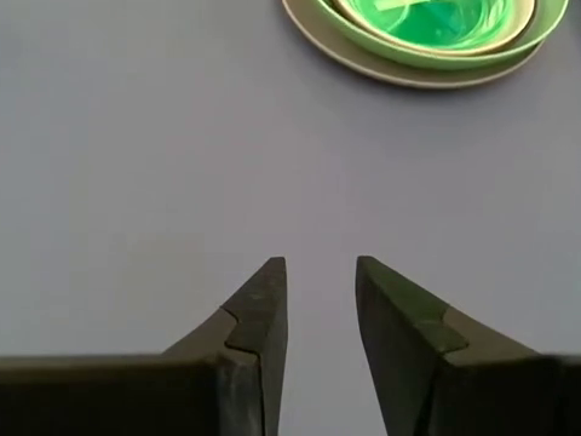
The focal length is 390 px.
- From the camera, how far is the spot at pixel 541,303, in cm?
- around 28 cm
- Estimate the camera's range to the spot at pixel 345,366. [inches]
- around 10 in
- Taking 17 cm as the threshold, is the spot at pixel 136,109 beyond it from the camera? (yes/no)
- yes
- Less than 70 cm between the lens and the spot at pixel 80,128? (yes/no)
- yes
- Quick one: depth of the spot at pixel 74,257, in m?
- around 0.27 m
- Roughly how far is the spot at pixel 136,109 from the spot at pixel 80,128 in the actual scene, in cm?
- around 5 cm
